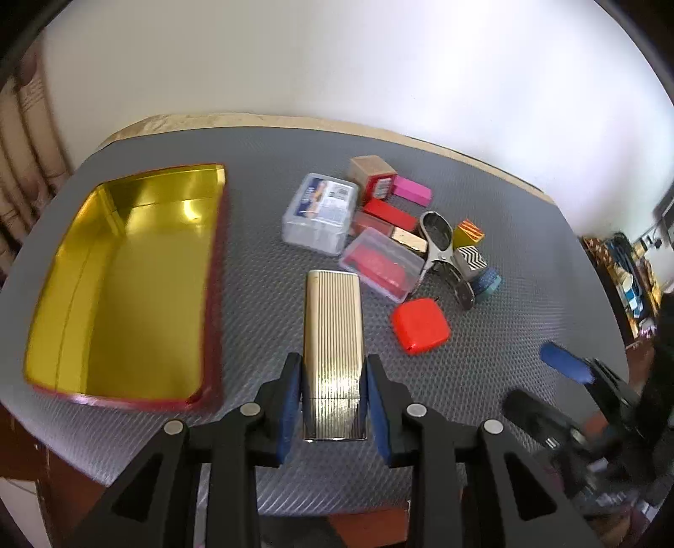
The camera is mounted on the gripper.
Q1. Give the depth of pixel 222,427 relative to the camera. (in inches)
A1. ~3 inches.

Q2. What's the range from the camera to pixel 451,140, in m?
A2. ~0.47 meters.

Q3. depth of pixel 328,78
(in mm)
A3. ~366 millimeters.

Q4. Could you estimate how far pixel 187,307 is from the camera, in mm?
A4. ~216 millimeters.

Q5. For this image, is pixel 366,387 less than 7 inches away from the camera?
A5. Yes.

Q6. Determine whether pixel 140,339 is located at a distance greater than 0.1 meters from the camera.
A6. Yes.

